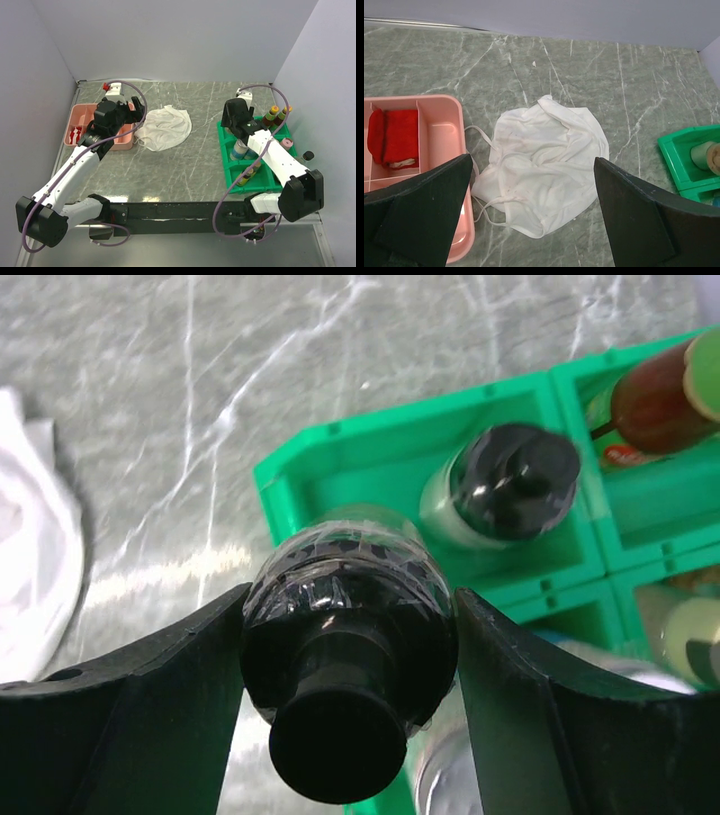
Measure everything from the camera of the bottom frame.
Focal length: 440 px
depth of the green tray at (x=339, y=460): 28.0cm
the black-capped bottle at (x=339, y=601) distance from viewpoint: 11.4cm
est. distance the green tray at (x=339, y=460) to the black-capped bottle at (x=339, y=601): 17.9cm
